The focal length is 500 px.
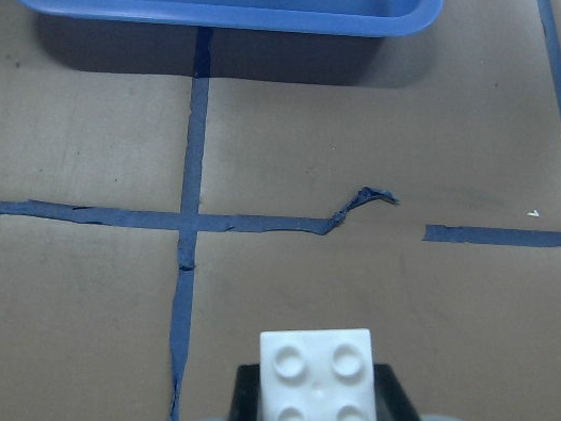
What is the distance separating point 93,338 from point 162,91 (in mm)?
149

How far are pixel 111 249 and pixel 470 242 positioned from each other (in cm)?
20.2

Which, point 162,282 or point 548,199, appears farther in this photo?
point 548,199

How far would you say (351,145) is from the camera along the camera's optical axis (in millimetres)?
302

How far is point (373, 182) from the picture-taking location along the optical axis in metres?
0.295

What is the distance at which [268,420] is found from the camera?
0.137 m

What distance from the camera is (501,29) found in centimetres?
34.9

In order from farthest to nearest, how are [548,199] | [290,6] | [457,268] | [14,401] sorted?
[290,6]
[548,199]
[457,268]
[14,401]

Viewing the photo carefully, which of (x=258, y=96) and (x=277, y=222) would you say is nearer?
(x=277, y=222)

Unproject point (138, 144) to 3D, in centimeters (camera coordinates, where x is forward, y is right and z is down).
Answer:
(28.9, -8.3, -3.8)

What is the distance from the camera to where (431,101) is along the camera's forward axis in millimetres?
320

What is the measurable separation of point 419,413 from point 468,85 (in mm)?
207

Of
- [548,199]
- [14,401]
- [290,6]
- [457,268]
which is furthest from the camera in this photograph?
[290,6]

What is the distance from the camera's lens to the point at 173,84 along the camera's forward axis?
30.5 centimetres

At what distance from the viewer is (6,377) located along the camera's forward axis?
0.779 ft

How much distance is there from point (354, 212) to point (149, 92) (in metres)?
0.143

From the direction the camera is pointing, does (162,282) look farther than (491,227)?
No

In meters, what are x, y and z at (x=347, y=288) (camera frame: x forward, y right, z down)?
(0.270, 0.036, 0.042)

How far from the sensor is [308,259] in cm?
27.4

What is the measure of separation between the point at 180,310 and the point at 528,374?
0.615 ft

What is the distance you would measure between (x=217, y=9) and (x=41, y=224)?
0.511 feet

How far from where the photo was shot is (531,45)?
1.137 ft

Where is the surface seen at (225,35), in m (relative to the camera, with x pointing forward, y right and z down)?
(0.322, -0.035, -0.113)
